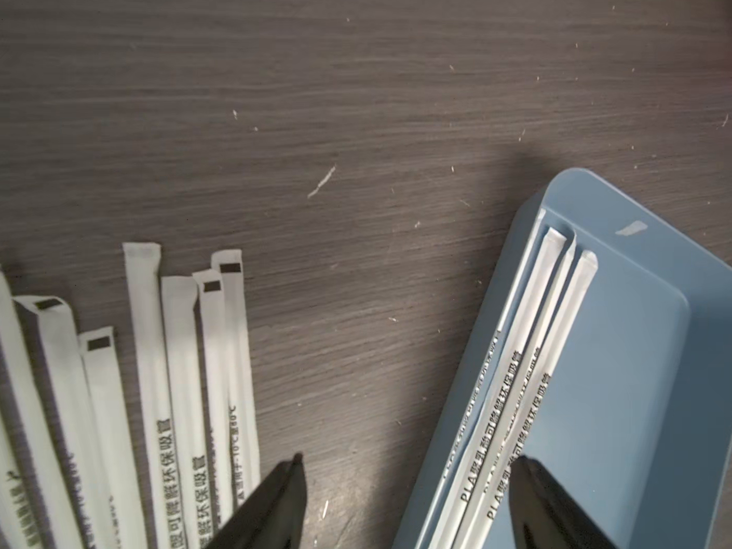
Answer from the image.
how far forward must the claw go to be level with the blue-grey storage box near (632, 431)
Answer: 0.116 meters
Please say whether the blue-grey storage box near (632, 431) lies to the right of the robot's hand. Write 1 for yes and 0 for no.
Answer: 1
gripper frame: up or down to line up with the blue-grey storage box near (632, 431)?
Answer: down
